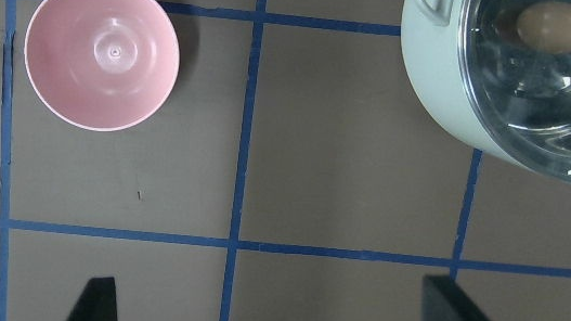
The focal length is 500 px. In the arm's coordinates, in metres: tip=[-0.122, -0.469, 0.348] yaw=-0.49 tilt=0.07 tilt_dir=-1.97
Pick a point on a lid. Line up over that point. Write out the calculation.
Lid: at (517, 5)
Where the gripper would land: (237, 106)
Error right in the picture ≈ 0.245 m
Error up in the picture ≈ 0.095 m
Picture right, in the arm's axes = (cos(yaw), sin(yaw)) = (cos(-0.49), sin(-0.49)) = (0.882, -0.471)
Picture up, in the arm's axes = (-sin(yaw), cos(yaw)) = (0.471, 0.882)
Move = error right × picture right + error up × picture up = 0.245 × (0.882, -0.471) + 0.095 × (0.471, 0.882) = (0.261, -0.032) m
New position = tip + move = (-0.122, -0.469) + (0.261, -0.032) = (0.139, -0.501) m
Distance to move = √(0.261² + (-0.032)²) = 0.263 m
Already lined up (within 0.02 m)? 0.263 ≥ 0.02, so no
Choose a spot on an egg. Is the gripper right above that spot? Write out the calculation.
Egg: at (543, 25)
Where the gripper would land: (237, 106)
Error right in the picture ≈ 0.259 m
Error up in the picture ≈ 0.077 m
Picture right, in the arm's axes = (cos(yaw), sin(yaw)) = (cos(-0.49), sin(-0.49)) = (0.882, -0.471)
Picture up, in the arm's axes = (-sin(yaw), cos(yaw)) = (0.471, 0.882)
Move = error right × picture right + error up × picture up = 0.259 × (0.882, -0.471) + 0.077 × (0.471, 0.882) = (0.265, -0.054) m
New position = tip + move = (-0.122, -0.469) + (0.265, -0.054) = (0.143, -0.523) m
Distance to move = √(0.265² + (-0.054)²) = 0.270 m
Lined up (within 0.02 m)? 0.270 ≥ 0.02, so no
